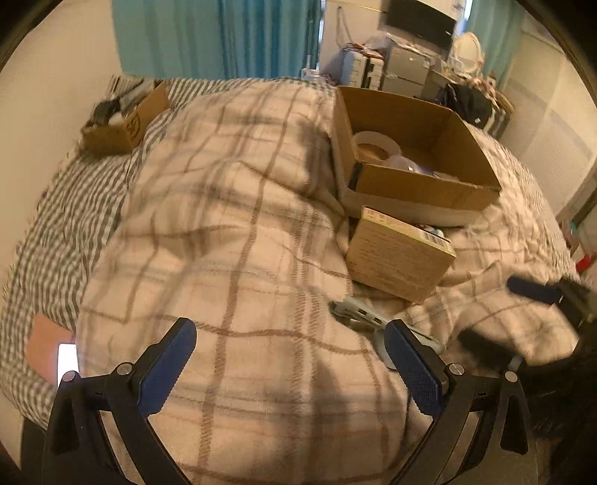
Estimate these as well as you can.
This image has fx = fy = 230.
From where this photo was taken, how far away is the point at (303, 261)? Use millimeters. 210
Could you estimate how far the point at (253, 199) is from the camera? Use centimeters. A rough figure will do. 21
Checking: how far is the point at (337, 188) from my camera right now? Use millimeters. 268
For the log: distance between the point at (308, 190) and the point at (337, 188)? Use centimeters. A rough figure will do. 5
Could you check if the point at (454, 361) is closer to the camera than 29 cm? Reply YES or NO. YES
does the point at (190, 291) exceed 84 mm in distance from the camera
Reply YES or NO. YES
